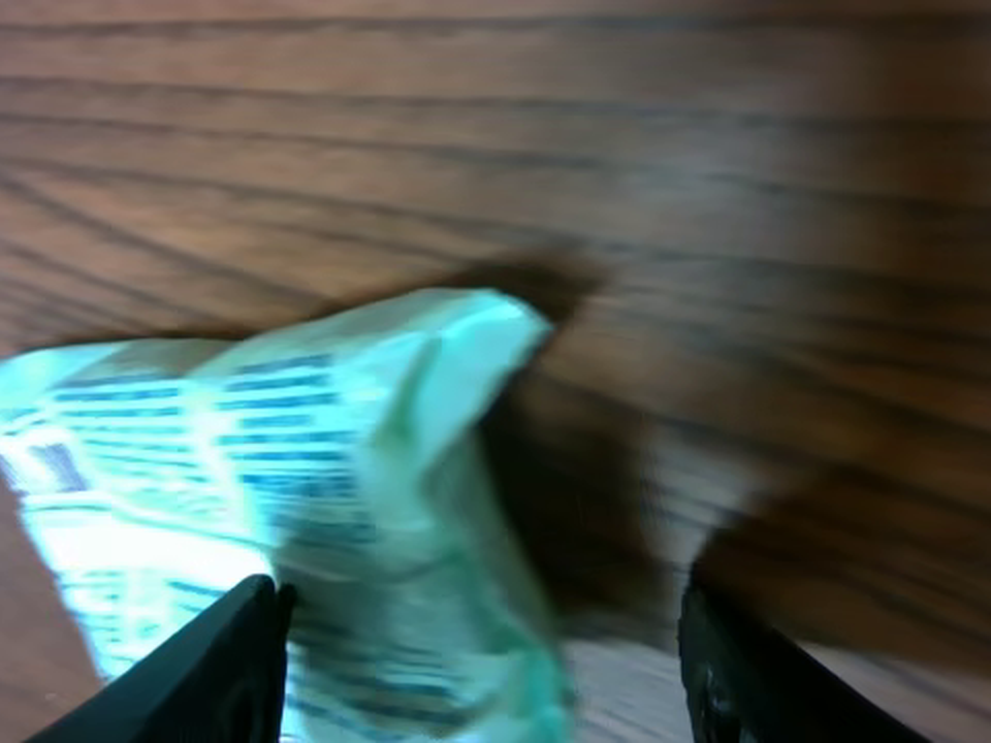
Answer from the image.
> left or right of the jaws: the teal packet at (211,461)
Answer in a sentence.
The teal packet at (211,461) lies to the gripper's left.
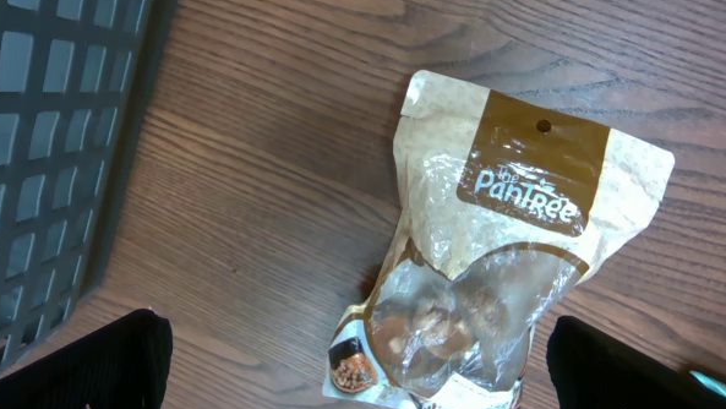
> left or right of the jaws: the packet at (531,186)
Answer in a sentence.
The packet at (531,186) lies to the gripper's right.
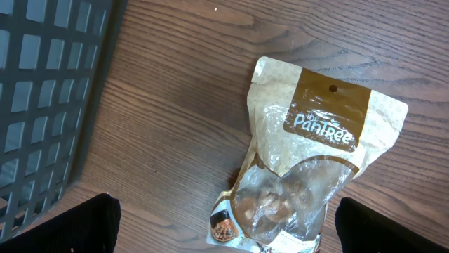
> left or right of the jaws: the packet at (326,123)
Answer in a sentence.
The packet at (326,123) lies to the gripper's right.
